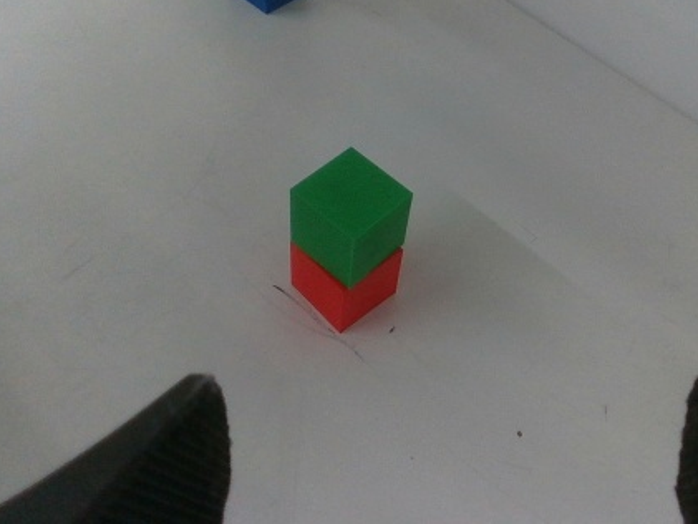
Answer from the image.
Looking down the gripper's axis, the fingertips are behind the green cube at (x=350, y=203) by 30 centimeters.
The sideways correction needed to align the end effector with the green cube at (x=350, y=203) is 4 centimeters to the left.
